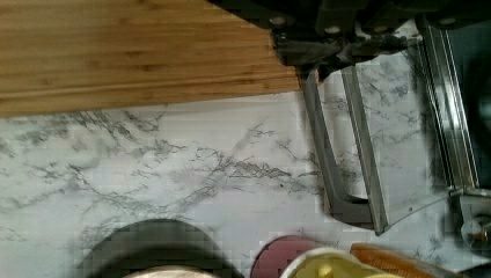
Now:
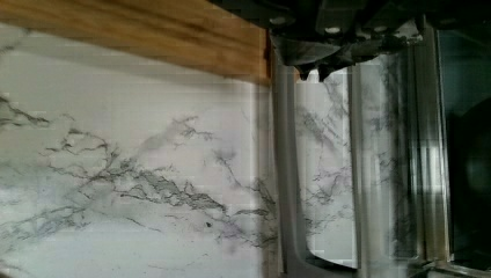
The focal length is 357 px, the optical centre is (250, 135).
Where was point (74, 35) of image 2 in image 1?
[188, 100]
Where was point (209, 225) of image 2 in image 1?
[281, 185]
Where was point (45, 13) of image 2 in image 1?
[173, 95]
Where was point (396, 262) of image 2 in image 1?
[434, 193]
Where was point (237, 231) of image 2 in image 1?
[301, 186]
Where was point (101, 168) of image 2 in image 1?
[216, 165]
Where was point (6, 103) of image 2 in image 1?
[166, 143]
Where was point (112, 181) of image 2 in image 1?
[223, 170]
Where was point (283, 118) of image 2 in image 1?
[313, 114]
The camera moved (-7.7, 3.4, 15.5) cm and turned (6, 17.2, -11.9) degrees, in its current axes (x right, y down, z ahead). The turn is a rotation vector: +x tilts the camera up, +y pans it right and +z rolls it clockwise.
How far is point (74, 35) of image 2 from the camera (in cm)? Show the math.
In image 1: (188, 100)
Lens distortion: small
With the camera's turn undone = (188, 100) rotated by (-6, -17.2, 11.9) degrees = (75, 111)
Parallax in y = 111 − 35 = 76 px
Pixels from centre = 111 − 135 = -24 px
Depth = (focal length × move down − pixels from centre × move ahead) / parallax = (357 × 3.4 − (-24) × 15.5) / 76 = (1213.8 − (-372)) / 76 = 1585.8 / 76 = 20.9 cm
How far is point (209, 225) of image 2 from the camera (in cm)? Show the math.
In image 1: (281, 185)
Lens distortion: small
With the camera's turn undone = (281, 185) rotated by (-6, -17.2, 11.9) degrees = (157, 220)
Parallax in x = 157 − 209 = -52 px
Pixels from centre = 157 − 250 = -93 px
Depth = (focal length × move right − pixels from centre × move ahead) / parallax = (357 × (-7.7) − (-93) × 15.5) / (-52) = (-2748.9 − (-1441.5)) / (-52) = -1307.4 / (-52) = 25.1 cm
